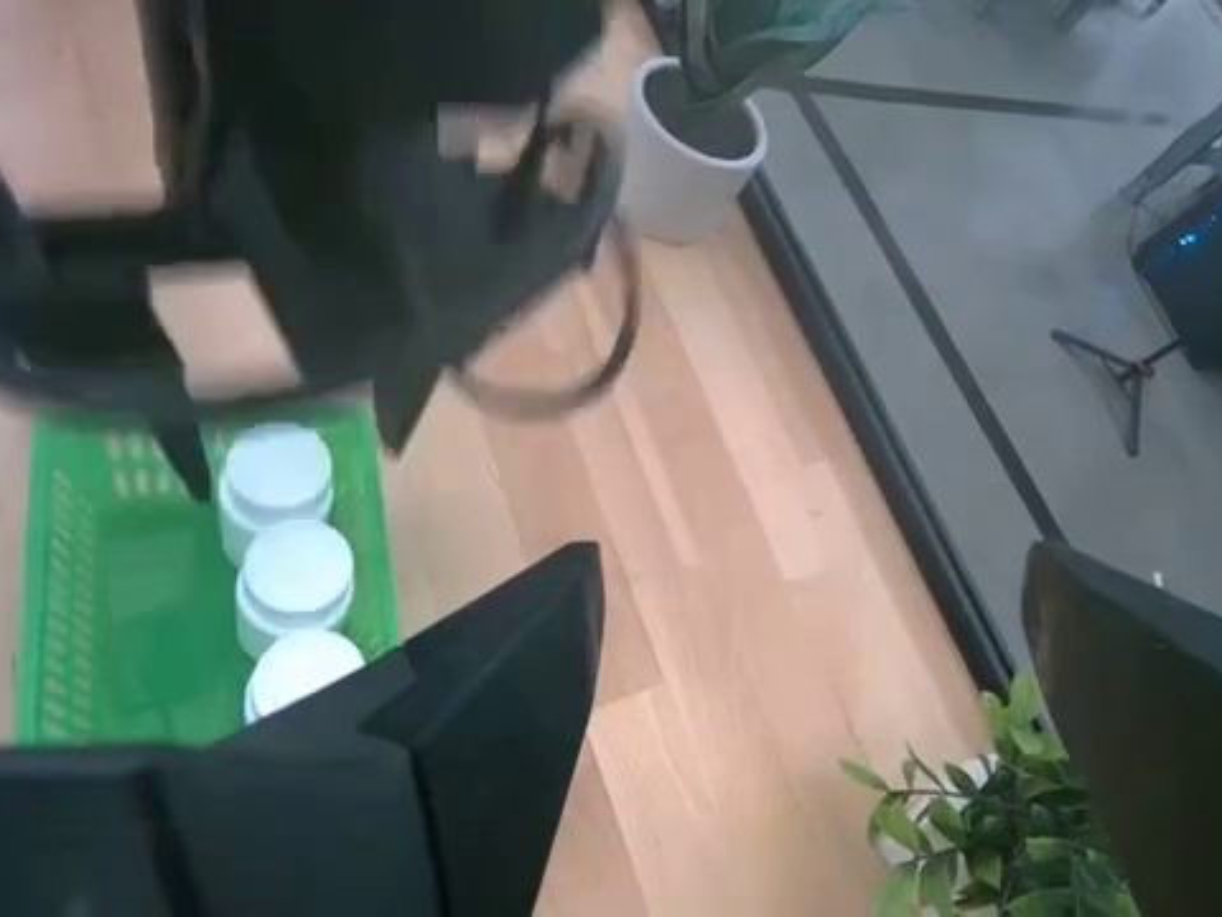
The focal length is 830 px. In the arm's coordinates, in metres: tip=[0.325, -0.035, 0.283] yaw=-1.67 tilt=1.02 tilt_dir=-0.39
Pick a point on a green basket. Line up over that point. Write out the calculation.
Green basket: pixel (131, 666)
Going straight down, the gripper lands at: (435, 871)
Gap right in the image ≈ -0.130 m
Gap up in the image ≈ 0.063 m
Image right, in the arm's axes = (cos(yaw), sin(yaw)) = (cos(-1.67), sin(-1.67)) = (-0.099, -0.995)
Image up, in the arm's axes = (-sin(yaw), cos(yaw)) = (0.995, -0.099)
Move = gap right · image right + gap up · image up = -0.130 · (-0.099, -0.995) + 0.063 · (0.995, -0.099) = (0.076, 0.123) m
New position = tip + move = (0.325, -0.035) + (0.076, 0.123) = (0.401, 0.088) m
Distance to move = √(0.076² + 0.123²) = 0.145 m
Already lined up (within 0.02 m)? 0.145 ≥ 0.02, so no
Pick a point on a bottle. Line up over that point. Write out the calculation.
Bottle: pixel (278, 459)
Going straight down, the gripper lands at: (435, 871)
Gap right in the image ≈ -0.096 m
Gap up in the image ≈ 0.126 m
Image right, in the arm's axes = (cos(yaw), sin(yaw)) = (cos(-1.67), sin(-1.67)) = (-0.099, -0.995)
Image up, in the arm's axes = (-sin(yaw), cos(yaw)) = (0.995, -0.099)
Move = gap right · image right + gap up · image up = -0.096 · (-0.099, -0.995) + 0.126 · (0.995, -0.099) = (0.135, 0.083) m
New position = tip + move = (0.325, -0.035) + (0.135, 0.083) = (0.460, 0.048) m
Distance to move = √(0.135² + 0.083²) = 0.158 m
Already lined up (within 0.02 m)? 0.158 ≥ 0.02, so no
